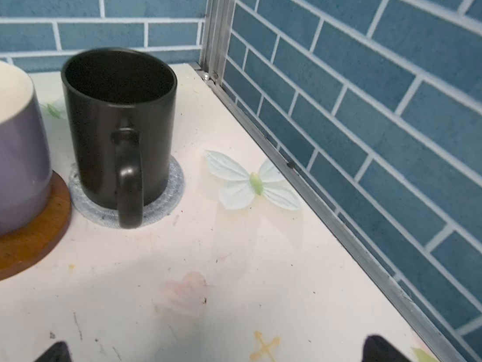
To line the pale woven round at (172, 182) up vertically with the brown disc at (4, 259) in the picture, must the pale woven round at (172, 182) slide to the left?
Yes
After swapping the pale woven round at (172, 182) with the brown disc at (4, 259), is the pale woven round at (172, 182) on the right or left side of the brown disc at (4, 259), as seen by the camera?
Left
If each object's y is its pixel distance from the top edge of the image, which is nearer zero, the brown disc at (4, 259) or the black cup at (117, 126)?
The black cup
